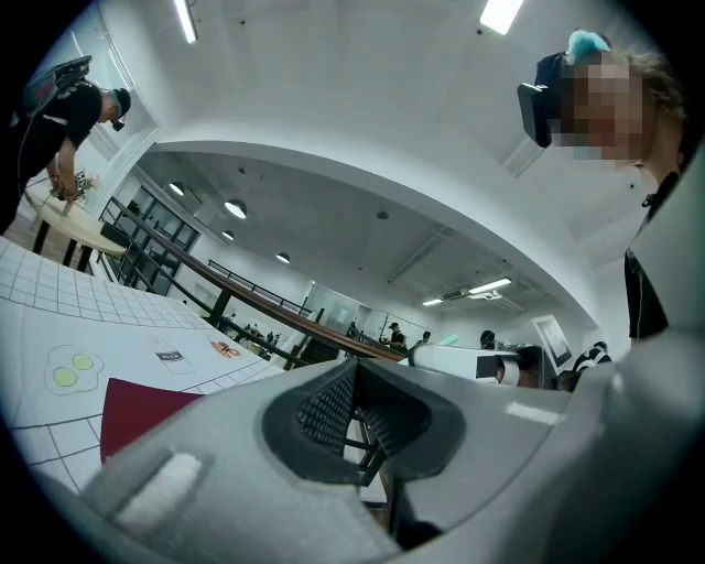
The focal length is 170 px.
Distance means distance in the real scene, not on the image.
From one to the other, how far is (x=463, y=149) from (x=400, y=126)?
76.4 cm

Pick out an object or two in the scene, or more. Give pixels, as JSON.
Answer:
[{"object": "book", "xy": [137, 408]}]

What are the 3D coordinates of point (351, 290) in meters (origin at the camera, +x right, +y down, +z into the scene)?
(-0.108, 0.379, 5.293)

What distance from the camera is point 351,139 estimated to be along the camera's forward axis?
4.193 feet

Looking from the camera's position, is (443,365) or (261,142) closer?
(443,365)

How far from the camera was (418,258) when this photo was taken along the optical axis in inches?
162.57

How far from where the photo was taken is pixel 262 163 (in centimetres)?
276.3

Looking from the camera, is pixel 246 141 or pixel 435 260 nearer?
pixel 246 141

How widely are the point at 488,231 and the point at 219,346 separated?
187.1cm

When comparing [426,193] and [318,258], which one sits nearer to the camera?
[426,193]

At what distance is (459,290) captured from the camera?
12.780 ft

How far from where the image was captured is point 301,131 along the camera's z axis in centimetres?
126.2

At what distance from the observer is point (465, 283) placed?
4.199 m

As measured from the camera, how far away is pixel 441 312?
5.412m

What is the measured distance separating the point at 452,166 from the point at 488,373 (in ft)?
6.183

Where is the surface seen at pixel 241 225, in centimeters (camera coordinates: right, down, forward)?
(-402.2, -188.9, 507.5)

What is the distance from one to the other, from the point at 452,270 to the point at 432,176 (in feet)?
11.071

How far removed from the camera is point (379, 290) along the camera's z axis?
17.563ft
